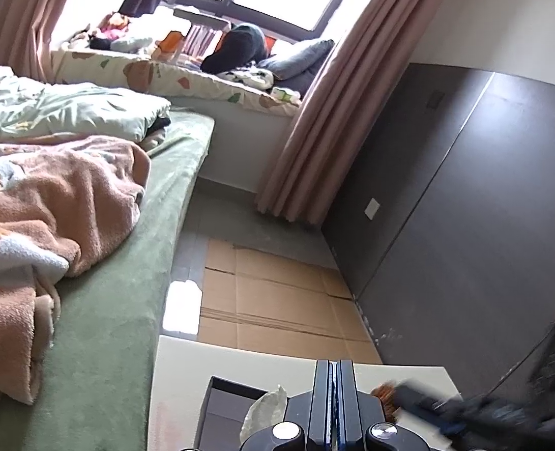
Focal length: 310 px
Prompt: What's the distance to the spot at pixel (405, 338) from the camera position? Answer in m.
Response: 0.99

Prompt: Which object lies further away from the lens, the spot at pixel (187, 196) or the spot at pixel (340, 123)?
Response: spot at pixel (340, 123)

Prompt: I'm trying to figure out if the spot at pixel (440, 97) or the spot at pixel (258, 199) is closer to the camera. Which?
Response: spot at pixel (440, 97)

